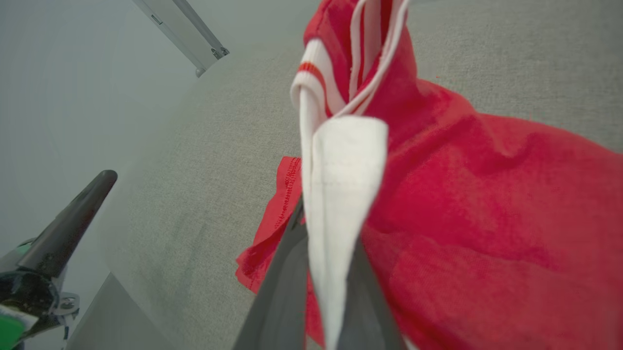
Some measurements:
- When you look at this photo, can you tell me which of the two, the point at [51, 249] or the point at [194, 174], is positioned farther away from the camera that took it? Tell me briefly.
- The more distant is the point at [194, 174].
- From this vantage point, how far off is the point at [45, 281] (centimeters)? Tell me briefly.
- It's about 14.9 cm away.
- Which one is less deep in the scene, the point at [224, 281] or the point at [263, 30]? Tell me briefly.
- The point at [224, 281] sits closer.
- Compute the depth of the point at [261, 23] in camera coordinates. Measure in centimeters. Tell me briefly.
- Approximately 79.0 cm.
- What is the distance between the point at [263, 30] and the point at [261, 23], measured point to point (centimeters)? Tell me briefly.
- My estimate is 2.6 cm.
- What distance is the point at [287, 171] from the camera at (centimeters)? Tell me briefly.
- The point at [287, 171] sits about 22.6 cm away.
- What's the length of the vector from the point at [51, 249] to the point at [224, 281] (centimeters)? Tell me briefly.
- My estimate is 12.8 cm.
